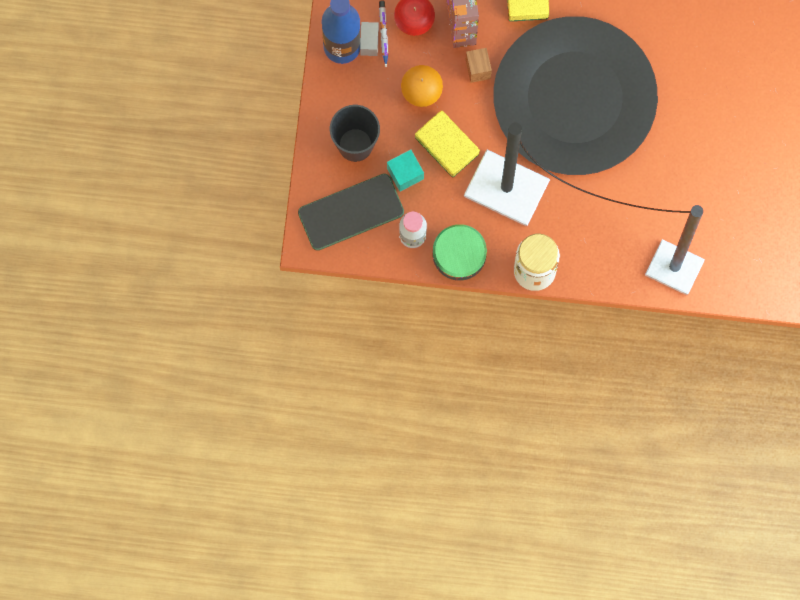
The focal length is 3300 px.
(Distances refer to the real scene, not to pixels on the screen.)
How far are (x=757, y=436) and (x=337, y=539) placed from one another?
75.9 centimetres

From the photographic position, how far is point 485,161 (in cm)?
522.1

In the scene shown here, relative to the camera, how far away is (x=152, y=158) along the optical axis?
5886mm

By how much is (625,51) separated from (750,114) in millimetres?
223

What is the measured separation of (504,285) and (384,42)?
17.23 inches

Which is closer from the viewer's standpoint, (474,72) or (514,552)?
(474,72)

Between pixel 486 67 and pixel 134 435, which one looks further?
pixel 134 435

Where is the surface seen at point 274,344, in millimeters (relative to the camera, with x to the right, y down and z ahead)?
(-221, 79, 5818)

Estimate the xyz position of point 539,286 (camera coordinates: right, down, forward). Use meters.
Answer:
(0.218, -0.021, 5.159)

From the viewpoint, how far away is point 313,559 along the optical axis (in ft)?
18.84

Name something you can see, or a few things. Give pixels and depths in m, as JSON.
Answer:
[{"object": "bottle", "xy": [341, 32], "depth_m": 5.117}, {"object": "block", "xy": [478, 65], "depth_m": 5.217}]

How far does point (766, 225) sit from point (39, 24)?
1.47 meters

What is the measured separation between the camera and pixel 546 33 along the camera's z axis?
5.27m

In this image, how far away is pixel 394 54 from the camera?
5.27m

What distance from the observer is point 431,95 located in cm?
520.6

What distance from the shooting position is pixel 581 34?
207.39 inches

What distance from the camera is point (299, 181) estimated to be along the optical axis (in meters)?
5.23
